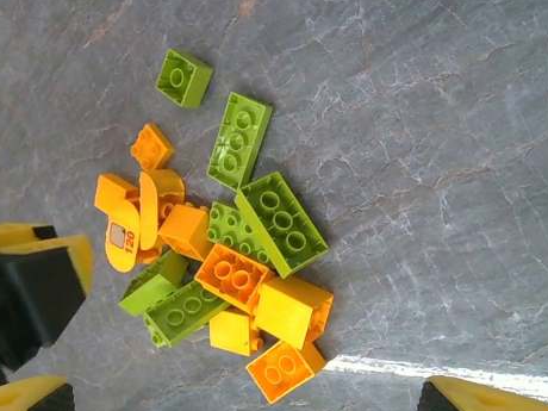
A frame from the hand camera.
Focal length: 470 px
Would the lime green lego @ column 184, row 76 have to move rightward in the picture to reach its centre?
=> yes
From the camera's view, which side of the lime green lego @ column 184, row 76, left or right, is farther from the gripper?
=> left
